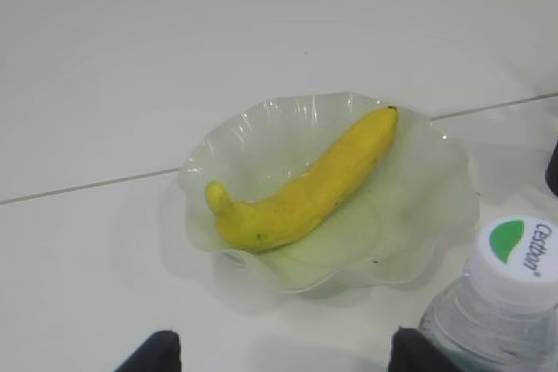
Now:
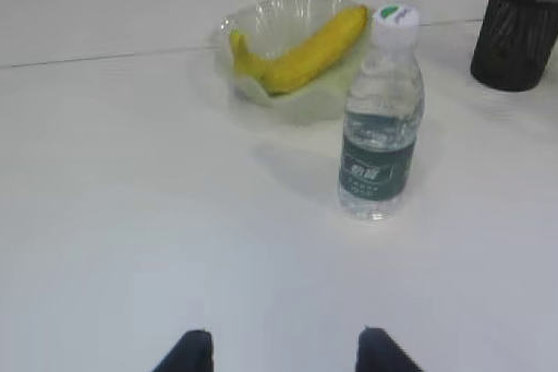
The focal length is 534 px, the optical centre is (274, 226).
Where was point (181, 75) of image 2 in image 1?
[143, 218]
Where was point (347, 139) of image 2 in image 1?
out of view
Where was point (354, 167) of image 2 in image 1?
out of view
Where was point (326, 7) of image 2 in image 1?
[338, 103]
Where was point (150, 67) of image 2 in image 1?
[101, 206]
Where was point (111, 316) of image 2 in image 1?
out of view
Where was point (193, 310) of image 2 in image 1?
out of view
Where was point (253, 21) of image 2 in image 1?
[238, 136]
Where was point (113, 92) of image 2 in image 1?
[47, 255]
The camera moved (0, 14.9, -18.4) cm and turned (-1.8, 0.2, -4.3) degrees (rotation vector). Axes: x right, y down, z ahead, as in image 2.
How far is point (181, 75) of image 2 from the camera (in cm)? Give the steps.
Same point in image 1: (143, 218)
Lens distortion: small
Without the rotation = (143, 218) rotated by (1.8, -0.2, 4.3) degrees = (142, 191)
Shift in y = 191 - 75 = 116 px
Pixels from centre = 191 - 226 = -35 px
Depth = (focal length × move down - pixels from centre × move ahead) / shift = (534 × 14.9 - (-35) × (-18.4)) / 116 = (7956.6 - 644) / 116 = 7312.6 / 116 = 63.0 cm
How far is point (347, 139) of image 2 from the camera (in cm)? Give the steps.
Same point in image 1: out of view, so can't triangulate
Estimated depth ≈ 42.8 cm
